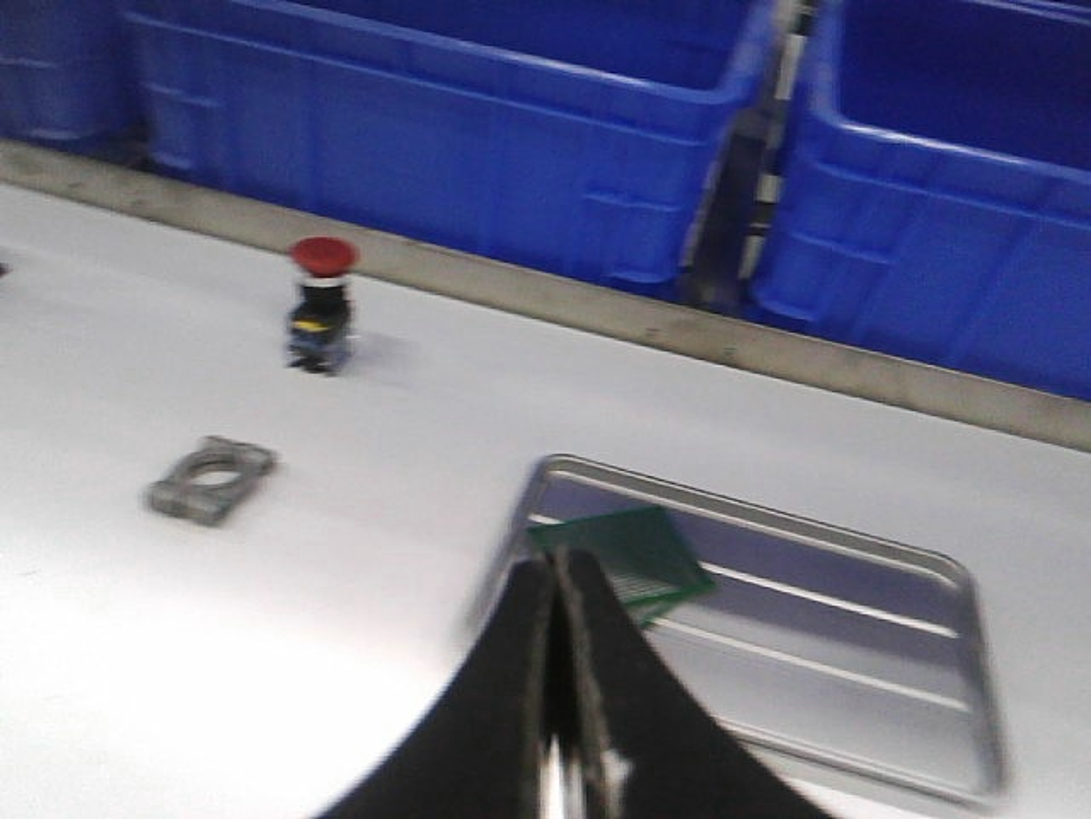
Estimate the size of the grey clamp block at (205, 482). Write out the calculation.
Real span ≈ 5.0 cm
Edge pixels: (172, 516), (244, 444)
Apparent span = √((244 - 172)² + (516 - 444)²) = 102 px
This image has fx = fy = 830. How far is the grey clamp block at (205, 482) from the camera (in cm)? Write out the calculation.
Distance from the camera = focal length × real span / apparent span = 830 × 5.0 / 102 = 40.7 cm
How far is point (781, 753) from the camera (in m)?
0.336
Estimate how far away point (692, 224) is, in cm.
55.5
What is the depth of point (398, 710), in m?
0.329
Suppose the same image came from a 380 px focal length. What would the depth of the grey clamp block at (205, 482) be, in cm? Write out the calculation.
Distance from the camera = focal length × real span / apparent span = 380 × 5.0 / 102 = 18.6 cm
